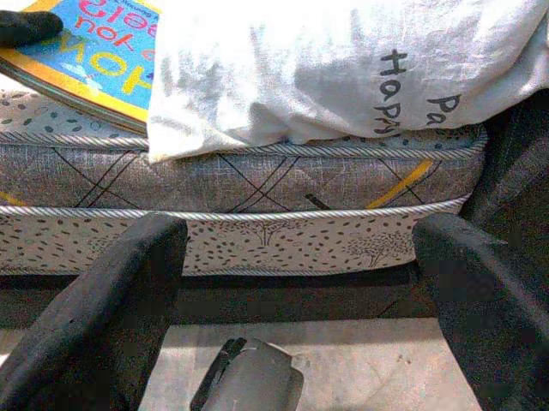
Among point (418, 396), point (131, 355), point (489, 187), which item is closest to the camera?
point (131, 355)

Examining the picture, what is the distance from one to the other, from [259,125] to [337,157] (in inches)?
3.25

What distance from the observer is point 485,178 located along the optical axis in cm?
34.8

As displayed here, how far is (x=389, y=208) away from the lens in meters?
0.356

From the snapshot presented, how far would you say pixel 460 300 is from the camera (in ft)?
0.262

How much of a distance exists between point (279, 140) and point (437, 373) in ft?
1.720

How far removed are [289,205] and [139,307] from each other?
27.2cm

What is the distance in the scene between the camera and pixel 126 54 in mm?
327

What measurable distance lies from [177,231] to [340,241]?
1.058ft

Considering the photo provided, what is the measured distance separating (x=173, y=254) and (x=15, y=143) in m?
0.279

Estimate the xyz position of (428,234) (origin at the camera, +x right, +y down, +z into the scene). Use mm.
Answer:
(41, 8, 94)

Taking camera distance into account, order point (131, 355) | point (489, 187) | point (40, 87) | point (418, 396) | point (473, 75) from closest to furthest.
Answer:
point (131, 355) → point (473, 75) → point (40, 87) → point (489, 187) → point (418, 396)

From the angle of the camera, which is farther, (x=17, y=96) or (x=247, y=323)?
(x=247, y=323)

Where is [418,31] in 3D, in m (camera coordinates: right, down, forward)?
(0.095, -0.114, 0.231)

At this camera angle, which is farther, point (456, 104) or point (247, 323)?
point (247, 323)

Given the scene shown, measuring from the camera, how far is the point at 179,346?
57.8 centimetres

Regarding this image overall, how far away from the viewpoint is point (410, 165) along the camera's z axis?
323mm

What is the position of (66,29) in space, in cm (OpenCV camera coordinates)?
(-19.1, -15.9, 31.8)

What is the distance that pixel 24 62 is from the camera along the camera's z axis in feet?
0.941

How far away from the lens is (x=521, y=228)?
1.217 feet

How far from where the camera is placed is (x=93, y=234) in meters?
0.353

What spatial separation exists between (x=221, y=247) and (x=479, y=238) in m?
0.332

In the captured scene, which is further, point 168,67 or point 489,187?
point 489,187
